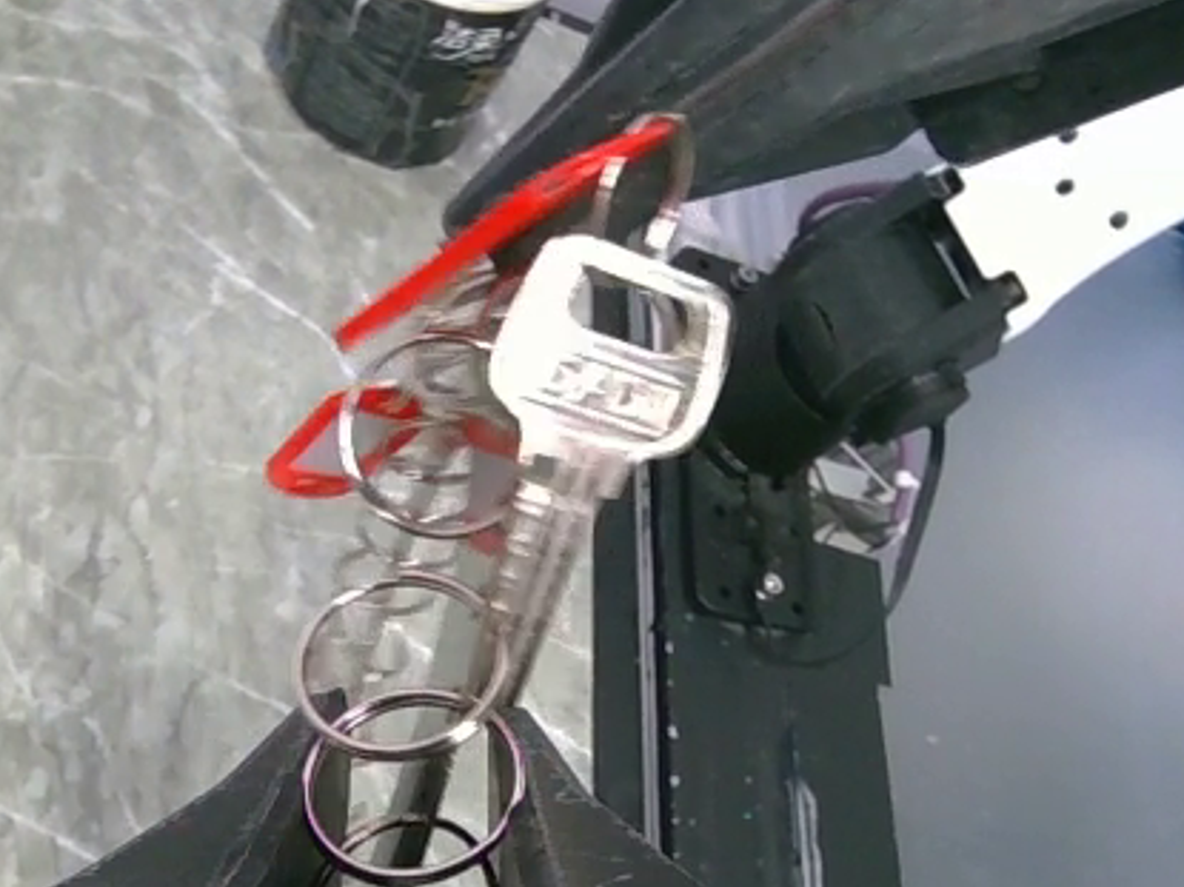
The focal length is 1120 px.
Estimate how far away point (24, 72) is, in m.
0.452
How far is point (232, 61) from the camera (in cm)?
49.9
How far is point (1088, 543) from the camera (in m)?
0.627
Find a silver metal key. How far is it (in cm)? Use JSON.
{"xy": [597, 392], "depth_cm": 11.4}
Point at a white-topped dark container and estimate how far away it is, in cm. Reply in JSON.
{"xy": [415, 4], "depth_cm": 42.9}
